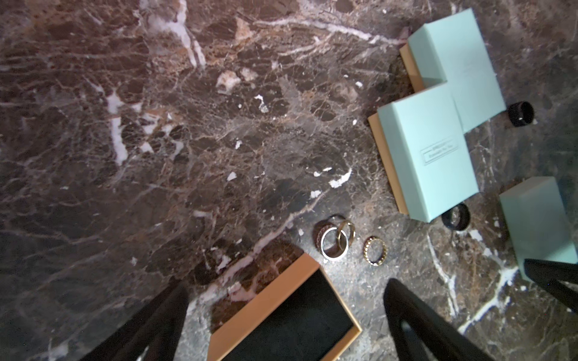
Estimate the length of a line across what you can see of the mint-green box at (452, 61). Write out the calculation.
Physical size ≈ 7.8 cm
Edge pixels: (437, 20), (477, 125)
Apparent size = sqrt((477 - 437)^2 + (125 - 20)^2) = 112 px
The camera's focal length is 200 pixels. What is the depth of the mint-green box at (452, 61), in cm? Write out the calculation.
Distance from the camera = focal length * physical size / apparent size = 200 * 7.8 / 112 = 13.9 cm
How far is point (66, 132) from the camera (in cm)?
11.3
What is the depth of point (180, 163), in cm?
12.6
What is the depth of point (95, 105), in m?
0.117
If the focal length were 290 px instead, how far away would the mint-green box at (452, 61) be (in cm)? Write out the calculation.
Distance from the camera = focal length * physical size / apparent size = 290 * 7.8 / 112 = 20.2 cm
